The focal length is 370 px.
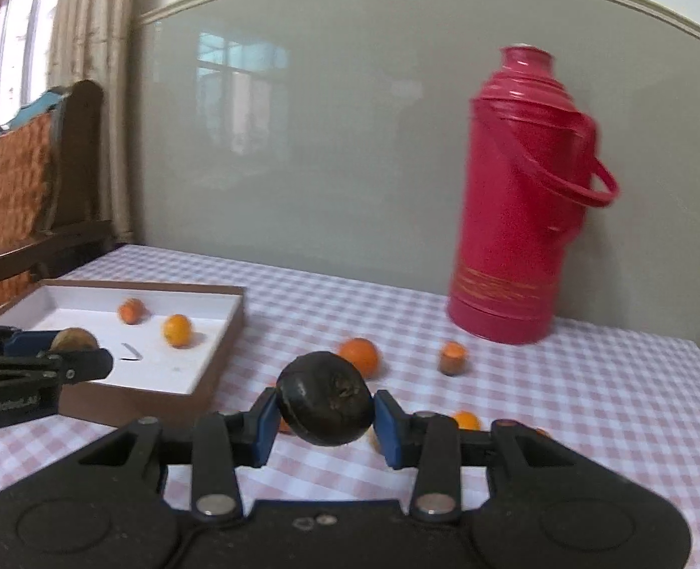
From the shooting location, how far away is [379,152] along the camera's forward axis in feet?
1.847

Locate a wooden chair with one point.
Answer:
(11, 195)

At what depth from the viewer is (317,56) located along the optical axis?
0.540 metres

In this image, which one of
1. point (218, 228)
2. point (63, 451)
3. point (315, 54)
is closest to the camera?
point (63, 451)

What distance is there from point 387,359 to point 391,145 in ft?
1.111

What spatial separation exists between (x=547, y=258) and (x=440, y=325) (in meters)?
0.162

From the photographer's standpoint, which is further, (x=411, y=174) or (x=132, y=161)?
(x=132, y=161)

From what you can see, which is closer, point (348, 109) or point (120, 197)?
point (348, 109)

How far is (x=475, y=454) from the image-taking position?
0.283 ft

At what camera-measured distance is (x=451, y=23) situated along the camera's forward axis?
45.6 cm

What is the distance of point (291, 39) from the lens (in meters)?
0.541

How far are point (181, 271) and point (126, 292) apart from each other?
0.180 m

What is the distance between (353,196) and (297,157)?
120 millimetres

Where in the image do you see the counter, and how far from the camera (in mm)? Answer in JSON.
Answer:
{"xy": [587, 420], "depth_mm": 293}

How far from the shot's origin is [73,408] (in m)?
0.243

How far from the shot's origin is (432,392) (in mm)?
339

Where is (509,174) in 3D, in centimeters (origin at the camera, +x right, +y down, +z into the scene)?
(17.9, -12.5, 37.9)

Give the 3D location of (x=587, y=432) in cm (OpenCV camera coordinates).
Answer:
(22.5, 13.3, 27.8)

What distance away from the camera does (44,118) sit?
57.4cm
